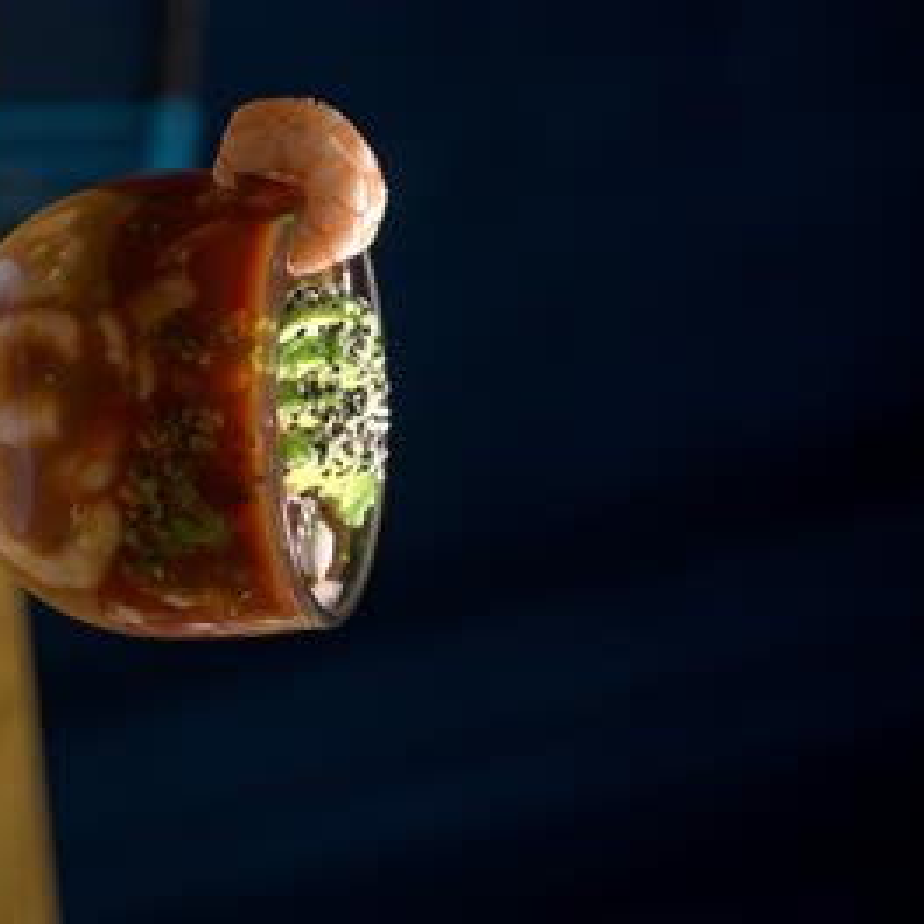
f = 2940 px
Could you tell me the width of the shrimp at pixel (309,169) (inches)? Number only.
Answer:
1.2
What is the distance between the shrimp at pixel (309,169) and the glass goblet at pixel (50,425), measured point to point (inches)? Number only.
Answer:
3.0
